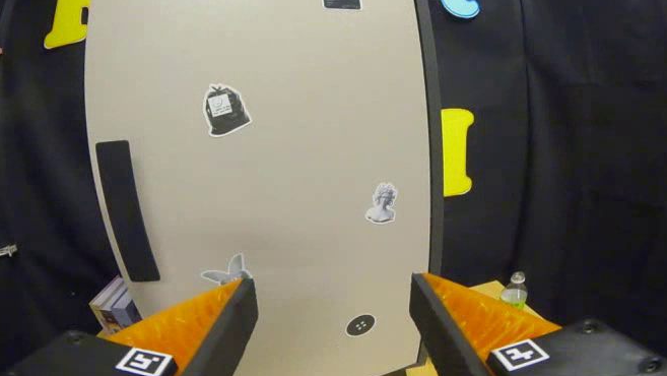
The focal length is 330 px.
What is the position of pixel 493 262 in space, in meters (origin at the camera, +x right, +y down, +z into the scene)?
(0.583, 0.334, 1.104)

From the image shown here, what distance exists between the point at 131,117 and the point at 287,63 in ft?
0.50

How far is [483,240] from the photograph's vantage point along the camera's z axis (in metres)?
1.06

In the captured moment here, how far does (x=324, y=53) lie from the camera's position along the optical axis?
0.29 m

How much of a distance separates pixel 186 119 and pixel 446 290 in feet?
0.80

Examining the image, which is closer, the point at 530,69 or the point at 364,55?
the point at 364,55

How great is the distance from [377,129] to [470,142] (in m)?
0.74

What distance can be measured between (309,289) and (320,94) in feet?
0.75

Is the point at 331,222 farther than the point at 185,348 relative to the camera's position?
Yes

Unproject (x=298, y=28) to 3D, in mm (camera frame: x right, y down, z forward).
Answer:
(-33, -169, 276)

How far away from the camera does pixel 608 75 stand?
2.102 ft

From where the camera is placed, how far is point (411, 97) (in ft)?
1.10

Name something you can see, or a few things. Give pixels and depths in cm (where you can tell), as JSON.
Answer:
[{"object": "flat door", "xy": [257, 148], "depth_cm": 28.9}, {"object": "long black vertical handle", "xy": [127, 209]}, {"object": "plastic bottle", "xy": [514, 291], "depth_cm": 59.9}, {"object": "grey bust", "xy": [382, 203], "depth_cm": 35.0}, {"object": "black cloth booth wall", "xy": [638, 118]}]

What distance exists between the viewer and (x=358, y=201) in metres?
0.34

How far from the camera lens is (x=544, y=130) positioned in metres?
0.93

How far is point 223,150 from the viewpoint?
0.911 feet

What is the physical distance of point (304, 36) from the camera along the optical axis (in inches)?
11.02

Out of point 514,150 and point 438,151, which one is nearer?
point 438,151
